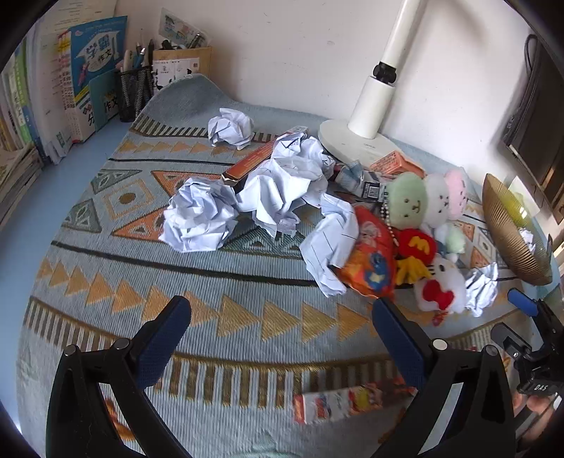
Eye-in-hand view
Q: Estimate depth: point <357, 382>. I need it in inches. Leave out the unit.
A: 4.8
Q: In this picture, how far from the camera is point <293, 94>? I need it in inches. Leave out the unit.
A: 14.1
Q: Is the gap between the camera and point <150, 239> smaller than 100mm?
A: No.
